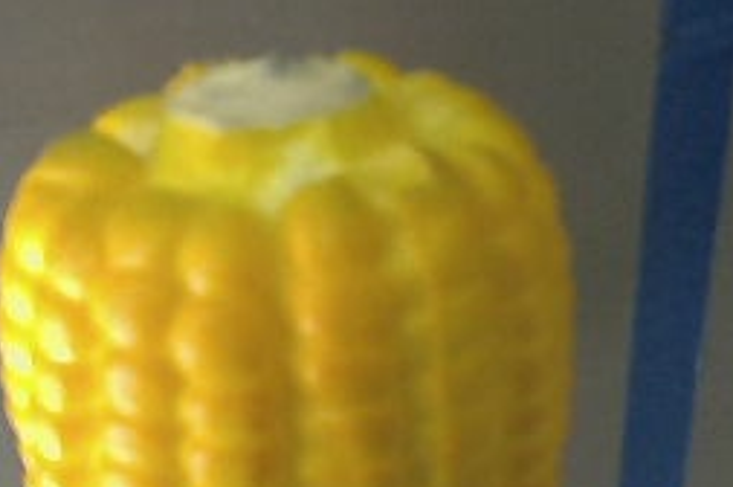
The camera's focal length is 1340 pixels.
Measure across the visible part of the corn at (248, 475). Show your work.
True size ≈ 4.7 cm
Edge pixels: (27, 475), (557, 475)
Size in the image = 557 - 27 = 530 px
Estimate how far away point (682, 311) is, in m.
0.179
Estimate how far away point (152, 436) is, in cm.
10.5
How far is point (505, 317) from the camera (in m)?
0.106
